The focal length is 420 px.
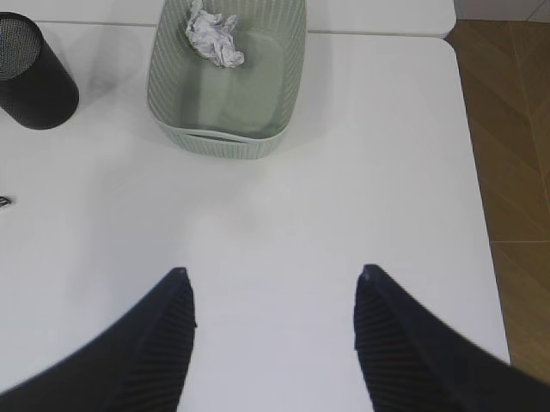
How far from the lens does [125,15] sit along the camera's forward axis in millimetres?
551

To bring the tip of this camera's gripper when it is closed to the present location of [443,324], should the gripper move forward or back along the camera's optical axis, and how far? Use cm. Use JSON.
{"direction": "back", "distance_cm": 3.5}

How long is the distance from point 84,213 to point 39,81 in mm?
144

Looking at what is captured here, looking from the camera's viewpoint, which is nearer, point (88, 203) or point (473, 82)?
point (88, 203)

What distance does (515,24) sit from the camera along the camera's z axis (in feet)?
4.637

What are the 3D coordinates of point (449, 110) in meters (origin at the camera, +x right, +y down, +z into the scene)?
(0.222, -0.102, 0.544)

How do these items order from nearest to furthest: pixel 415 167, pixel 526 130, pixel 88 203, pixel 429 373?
1. pixel 429 373
2. pixel 88 203
3. pixel 415 167
4. pixel 526 130

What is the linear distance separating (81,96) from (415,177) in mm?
416

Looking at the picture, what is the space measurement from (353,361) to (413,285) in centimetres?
10.8

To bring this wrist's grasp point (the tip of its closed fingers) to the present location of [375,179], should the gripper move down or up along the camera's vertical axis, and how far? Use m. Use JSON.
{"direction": "up", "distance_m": 0.037}

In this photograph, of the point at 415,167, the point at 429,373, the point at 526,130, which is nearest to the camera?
the point at 429,373

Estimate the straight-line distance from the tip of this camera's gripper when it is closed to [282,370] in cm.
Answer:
35.7

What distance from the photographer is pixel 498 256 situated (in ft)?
3.896

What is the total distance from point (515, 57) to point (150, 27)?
1.268m

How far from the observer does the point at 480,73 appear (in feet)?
4.428

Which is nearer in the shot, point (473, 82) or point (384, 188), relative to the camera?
point (384, 188)

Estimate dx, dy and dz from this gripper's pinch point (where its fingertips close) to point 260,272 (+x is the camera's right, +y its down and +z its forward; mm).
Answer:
(-17, 67, 346)

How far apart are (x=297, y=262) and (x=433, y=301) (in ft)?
0.515

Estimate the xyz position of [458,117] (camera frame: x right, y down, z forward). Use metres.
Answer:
(0.232, -0.093, 0.543)

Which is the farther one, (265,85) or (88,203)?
(265,85)

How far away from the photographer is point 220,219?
0.481 meters

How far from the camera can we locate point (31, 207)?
0.468 metres

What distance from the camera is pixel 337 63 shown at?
55.3cm

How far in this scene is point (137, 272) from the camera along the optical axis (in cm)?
45.6

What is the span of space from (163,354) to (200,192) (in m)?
0.405

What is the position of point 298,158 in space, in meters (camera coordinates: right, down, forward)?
(0.026, -0.038, 0.510)

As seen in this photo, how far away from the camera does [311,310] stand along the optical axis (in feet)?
1.506
